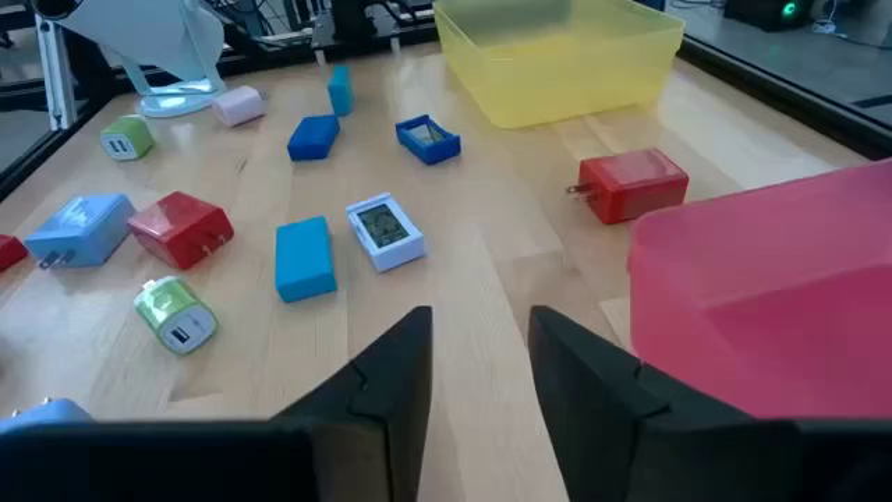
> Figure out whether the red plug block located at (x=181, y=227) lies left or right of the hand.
left
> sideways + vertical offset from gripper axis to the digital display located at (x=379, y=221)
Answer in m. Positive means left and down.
(0.055, 0.034)
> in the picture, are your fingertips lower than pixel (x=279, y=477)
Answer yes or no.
No
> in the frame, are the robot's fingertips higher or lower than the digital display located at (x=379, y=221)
Lower
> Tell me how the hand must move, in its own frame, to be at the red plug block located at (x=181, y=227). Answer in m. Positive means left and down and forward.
(0.189, 0.038, 0.196)
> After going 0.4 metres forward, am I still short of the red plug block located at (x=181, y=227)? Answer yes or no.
No
